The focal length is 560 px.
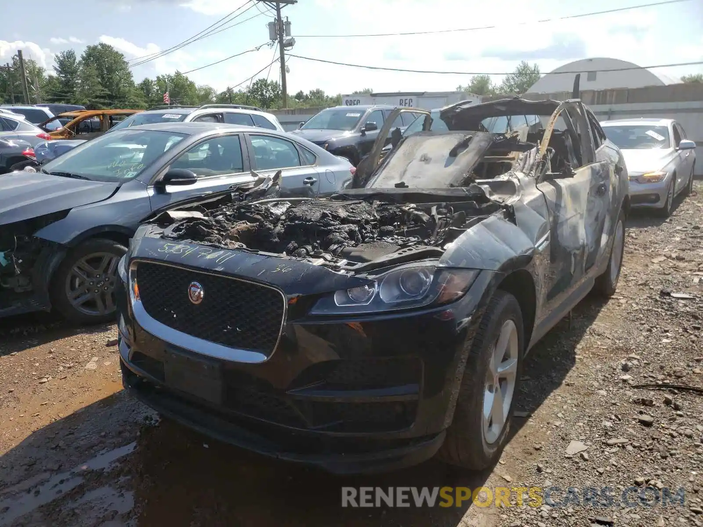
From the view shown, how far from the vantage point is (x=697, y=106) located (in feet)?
52.7

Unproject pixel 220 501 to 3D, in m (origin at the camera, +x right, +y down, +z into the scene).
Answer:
(-0.60, 1.08, 2.54)

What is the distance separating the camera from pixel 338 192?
406 centimetres

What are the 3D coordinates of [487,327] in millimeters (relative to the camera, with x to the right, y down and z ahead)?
(597, 282, 2465)

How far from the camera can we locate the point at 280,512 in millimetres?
2486

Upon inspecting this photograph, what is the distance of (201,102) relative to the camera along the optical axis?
247ft

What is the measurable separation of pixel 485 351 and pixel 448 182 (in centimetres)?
173

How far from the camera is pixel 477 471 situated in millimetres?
2738

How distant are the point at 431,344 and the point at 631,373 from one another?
224cm

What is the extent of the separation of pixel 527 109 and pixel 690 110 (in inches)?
573

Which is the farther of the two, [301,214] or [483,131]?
[483,131]

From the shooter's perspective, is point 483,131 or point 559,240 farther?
point 483,131

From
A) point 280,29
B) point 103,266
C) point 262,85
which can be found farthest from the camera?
point 262,85

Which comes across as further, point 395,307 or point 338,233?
point 338,233

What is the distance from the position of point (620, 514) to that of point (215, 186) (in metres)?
4.26

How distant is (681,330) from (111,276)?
4.60 m

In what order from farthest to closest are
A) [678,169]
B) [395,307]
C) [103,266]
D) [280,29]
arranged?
1. [280,29]
2. [678,169]
3. [103,266]
4. [395,307]

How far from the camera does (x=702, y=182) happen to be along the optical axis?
47.0ft

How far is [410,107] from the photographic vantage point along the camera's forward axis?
4.94m

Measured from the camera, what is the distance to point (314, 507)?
2.52 meters

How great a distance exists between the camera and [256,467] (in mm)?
2809

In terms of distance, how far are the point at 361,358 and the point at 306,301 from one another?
12.2 inches

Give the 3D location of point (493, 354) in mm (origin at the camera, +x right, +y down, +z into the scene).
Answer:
(659, 422, 2604)
